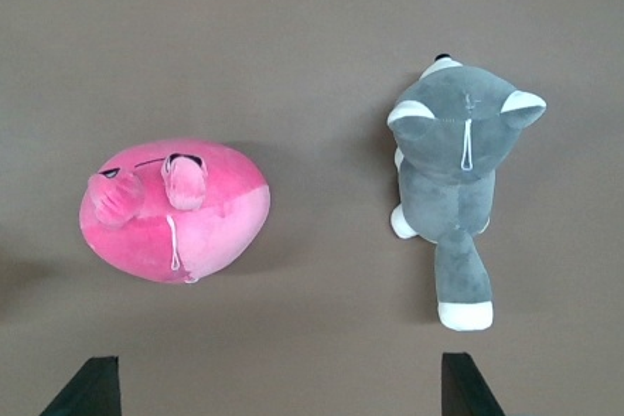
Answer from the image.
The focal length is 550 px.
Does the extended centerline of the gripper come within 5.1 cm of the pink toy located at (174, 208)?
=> Nope
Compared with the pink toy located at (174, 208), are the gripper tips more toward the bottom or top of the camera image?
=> Bottom
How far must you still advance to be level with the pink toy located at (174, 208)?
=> ~32.4 cm
